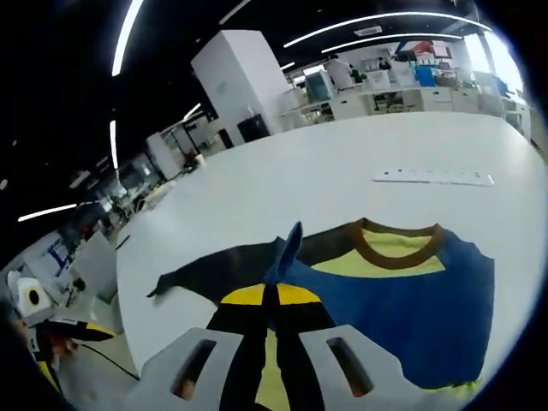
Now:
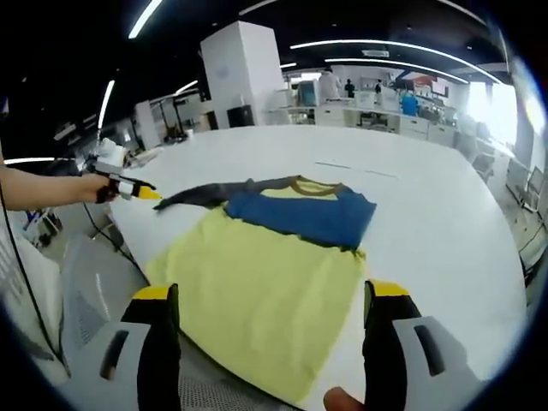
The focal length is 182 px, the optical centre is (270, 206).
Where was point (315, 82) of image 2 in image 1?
[322, 73]
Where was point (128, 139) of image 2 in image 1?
[148, 173]
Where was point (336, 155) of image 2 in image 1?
[396, 160]
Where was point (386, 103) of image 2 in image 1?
[401, 78]
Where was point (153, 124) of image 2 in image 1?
[169, 154]
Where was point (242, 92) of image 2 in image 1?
[248, 101]
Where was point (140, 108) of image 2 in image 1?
[152, 141]
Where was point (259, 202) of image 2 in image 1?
hidden
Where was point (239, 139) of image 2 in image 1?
[254, 158]
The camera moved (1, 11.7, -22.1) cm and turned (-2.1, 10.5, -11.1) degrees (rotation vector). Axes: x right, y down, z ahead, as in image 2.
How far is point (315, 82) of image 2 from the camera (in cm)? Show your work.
Match in image 1: (322, 73)
Lens distortion: too large to triangulate
Depth by eye ≈ 191.5 cm
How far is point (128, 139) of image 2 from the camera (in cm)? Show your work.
Match in image 1: (148, 173)
Lens distortion: too large to triangulate
Depth by eye ≈ 495.9 cm
